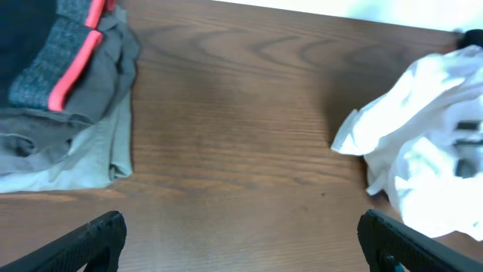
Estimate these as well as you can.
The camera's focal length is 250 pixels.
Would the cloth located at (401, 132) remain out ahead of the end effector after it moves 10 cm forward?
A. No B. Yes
B.
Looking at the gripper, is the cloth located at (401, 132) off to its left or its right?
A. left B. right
B.
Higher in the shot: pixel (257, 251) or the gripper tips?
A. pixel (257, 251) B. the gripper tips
B.
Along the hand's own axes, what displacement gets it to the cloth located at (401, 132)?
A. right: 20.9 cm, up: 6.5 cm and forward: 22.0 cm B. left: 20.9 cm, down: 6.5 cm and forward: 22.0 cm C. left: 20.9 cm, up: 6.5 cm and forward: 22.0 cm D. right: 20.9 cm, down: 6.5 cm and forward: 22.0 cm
D.
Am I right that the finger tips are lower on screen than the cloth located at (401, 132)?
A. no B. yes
B.
